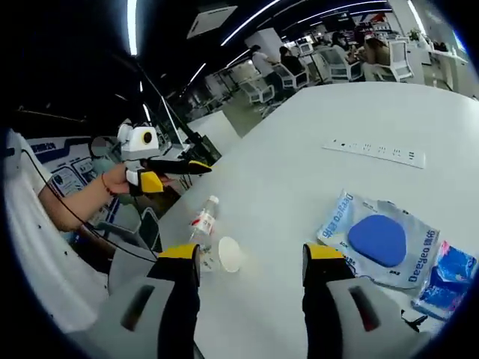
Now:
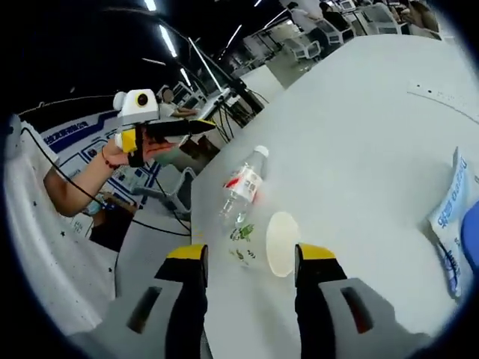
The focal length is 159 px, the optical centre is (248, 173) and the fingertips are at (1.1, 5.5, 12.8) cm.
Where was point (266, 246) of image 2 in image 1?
[220, 256]
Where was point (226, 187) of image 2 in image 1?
[191, 225]
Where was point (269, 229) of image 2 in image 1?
[220, 245]
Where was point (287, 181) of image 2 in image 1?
[231, 219]
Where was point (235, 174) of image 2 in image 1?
[197, 216]
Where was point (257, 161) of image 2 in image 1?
[210, 207]
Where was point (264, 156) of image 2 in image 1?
[215, 203]
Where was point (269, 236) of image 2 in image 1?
[221, 249]
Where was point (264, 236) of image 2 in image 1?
[218, 251]
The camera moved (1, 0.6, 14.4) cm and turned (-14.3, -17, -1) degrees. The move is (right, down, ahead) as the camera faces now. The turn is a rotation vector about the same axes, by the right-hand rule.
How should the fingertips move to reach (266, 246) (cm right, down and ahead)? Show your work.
Match in image 1: (220, 256)
Lens distortion: too large to triangulate
Depth by eye ≈ 13.8 cm
Right of the camera ≈ 1.8 cm
Down from the camera ≈ 6.9 cm
Offset = (right, down, depth) - fingertips = (1.8, 6.9, 13.8) - (1.1, 5.5, 12.8) = (0.7, 1.4, 1.0) cm
Between the fingers? maybe
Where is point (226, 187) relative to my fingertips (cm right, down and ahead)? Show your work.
Match in image 1: (191, 225)
Lens distortion: too large to triangulate
Depth by eye ≈ 27.2 cm
Right of the camera = (x - centre x) * depth / focal length = (226 - 248) * 27.2 / 159 = -3.8 cm
Down from the camera = (y - centre y) * depth / focal length = (187 - 173) * 27.2 / 159 = 2.4 cm
Offset = (right, down, depth) - fingertips = (-3.8, 2.4, 27.2) - (1.1, 5.5, 12.8) = (-4.9, -3.1, 14.4) cm
Between the fingers? no
